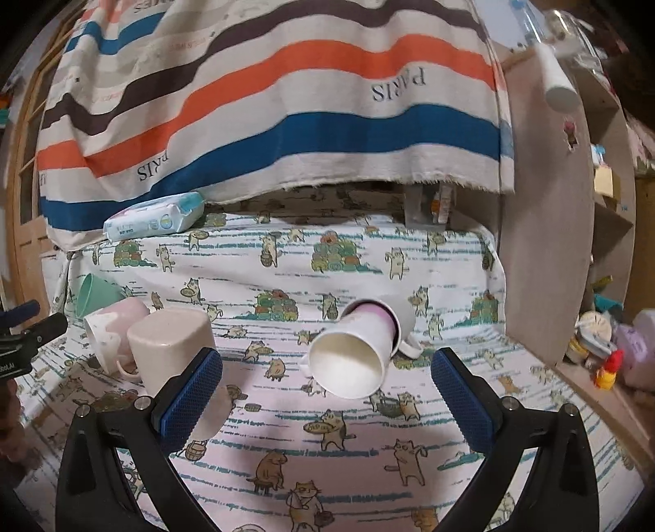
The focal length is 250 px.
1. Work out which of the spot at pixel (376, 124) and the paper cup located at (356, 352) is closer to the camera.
the paper cup located at (356, 352)
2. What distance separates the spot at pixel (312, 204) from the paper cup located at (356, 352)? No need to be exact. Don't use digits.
thirty-five centimetres
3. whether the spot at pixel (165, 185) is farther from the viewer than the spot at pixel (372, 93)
yes
